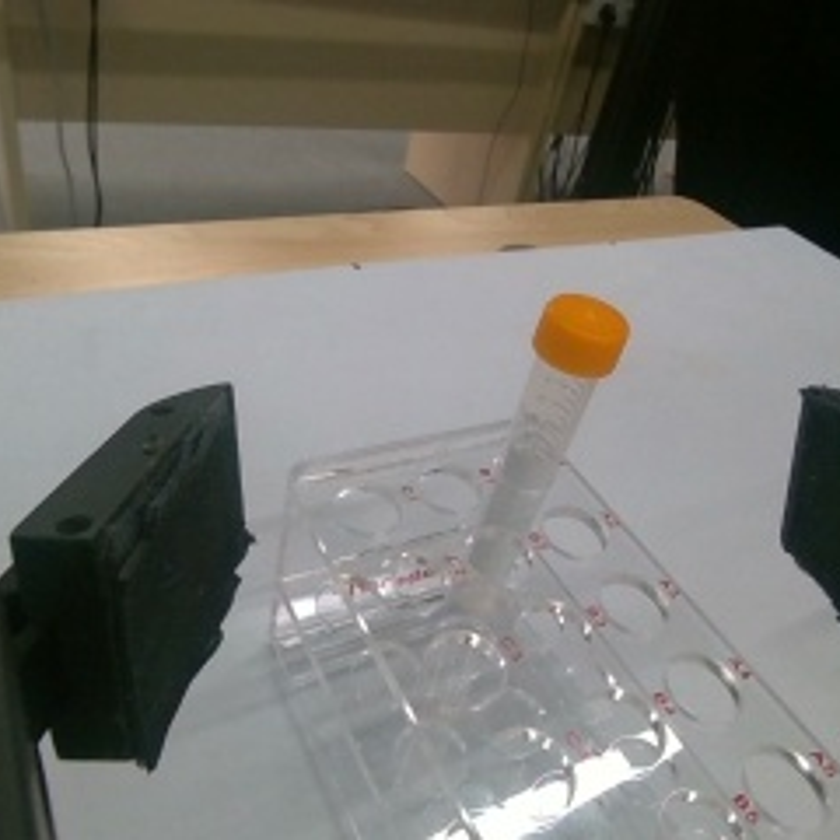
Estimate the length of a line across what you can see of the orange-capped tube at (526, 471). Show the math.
True size ≈ 7.1 cm
Endpoints: (485, 575), (596, 298)
Size in the image = sqrt((596 - 485)^2 + (575 - 298)^2) = 298 px
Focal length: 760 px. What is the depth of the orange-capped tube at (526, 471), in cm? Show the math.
Distance = focal length * true size / size in the image = 760 * 7.1 / 298 = 18.1 cm
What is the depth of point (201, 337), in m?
0.347
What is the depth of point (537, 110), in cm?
180.2
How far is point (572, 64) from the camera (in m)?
1.751
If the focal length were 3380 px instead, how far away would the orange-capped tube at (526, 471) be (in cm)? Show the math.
Distance = focal length * true size / size in the image = 3380 * 7.1 / 298 = 80.5 cm
